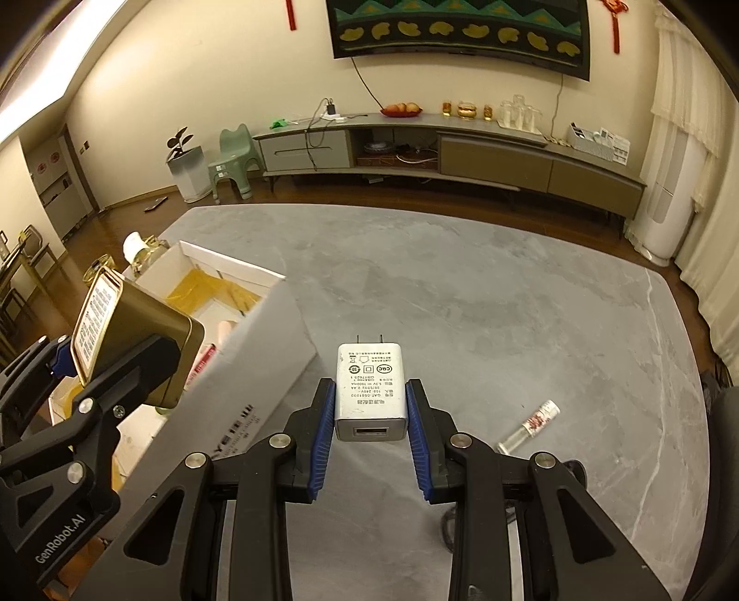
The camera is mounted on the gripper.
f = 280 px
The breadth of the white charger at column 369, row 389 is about 2.9 cm.
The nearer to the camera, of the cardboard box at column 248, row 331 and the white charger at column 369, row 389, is the white charger.
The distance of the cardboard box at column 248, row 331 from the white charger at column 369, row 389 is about 14.2 cm.
